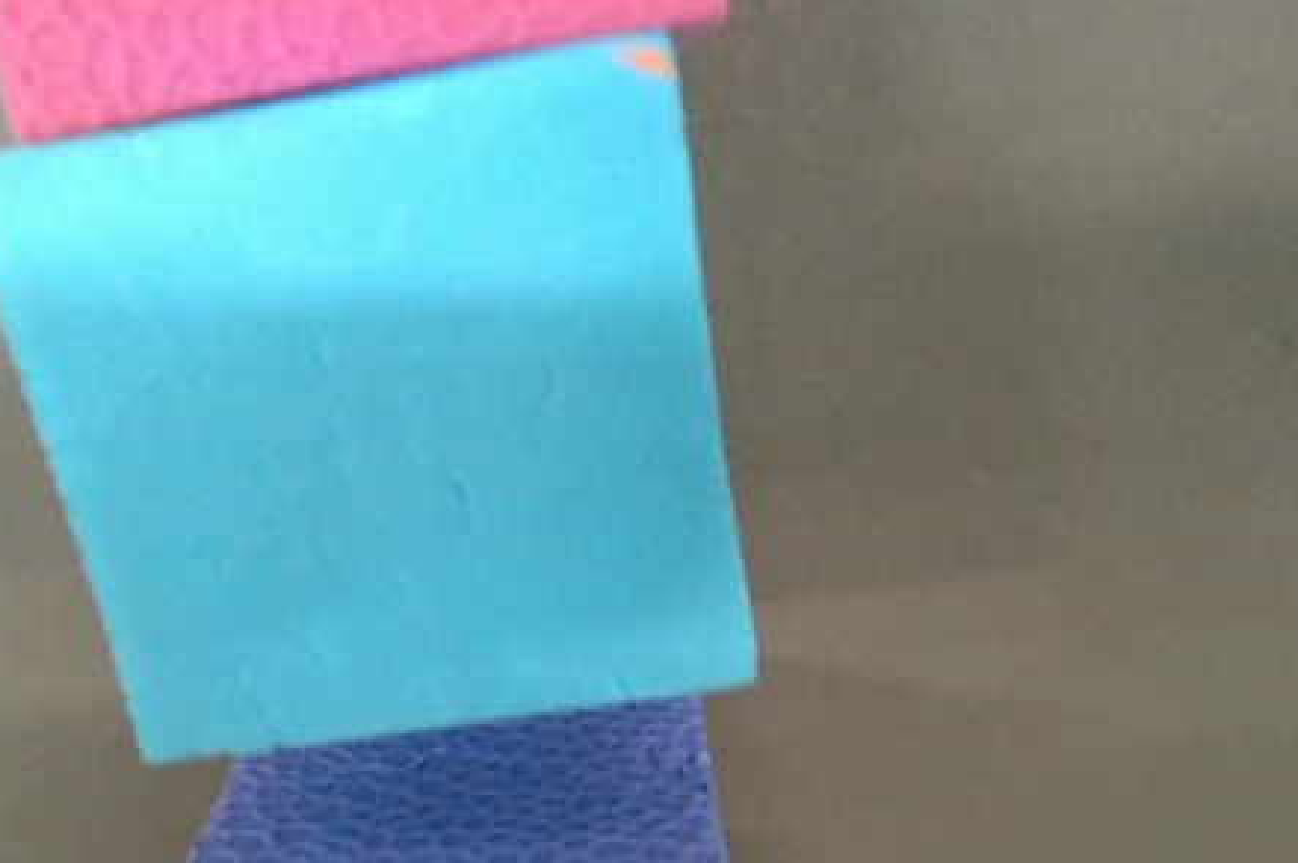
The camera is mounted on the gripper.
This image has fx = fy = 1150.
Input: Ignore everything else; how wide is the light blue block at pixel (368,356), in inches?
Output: 2.2
